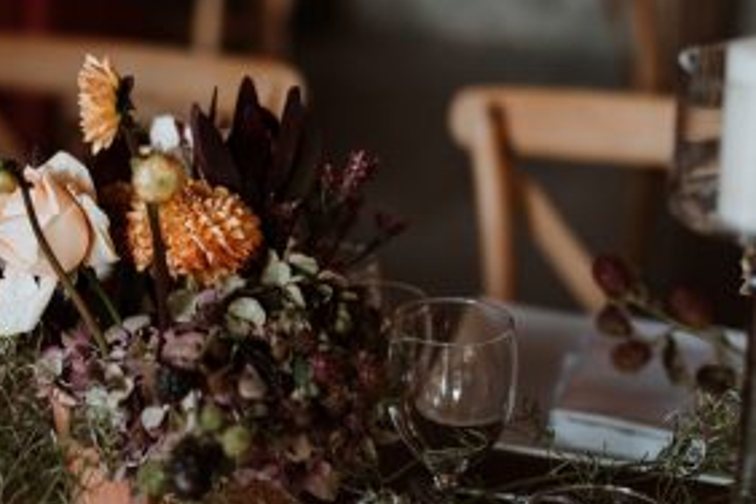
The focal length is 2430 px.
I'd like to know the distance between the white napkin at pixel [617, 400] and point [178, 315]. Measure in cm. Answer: 39.8
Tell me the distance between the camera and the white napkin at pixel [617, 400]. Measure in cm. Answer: 145.5
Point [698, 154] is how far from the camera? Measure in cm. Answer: 109.0
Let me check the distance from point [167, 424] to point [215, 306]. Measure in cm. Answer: 5.9
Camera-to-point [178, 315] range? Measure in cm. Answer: 115.8
